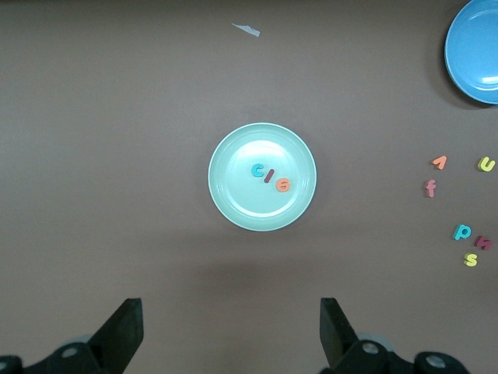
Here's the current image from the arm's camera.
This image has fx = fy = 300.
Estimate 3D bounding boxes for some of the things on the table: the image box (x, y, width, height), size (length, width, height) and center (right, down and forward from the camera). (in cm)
- mint green plate: [208, 123, 109, 108], [19.2, 18.9, 2.0], [2.3, -1.7, 56.2] cm

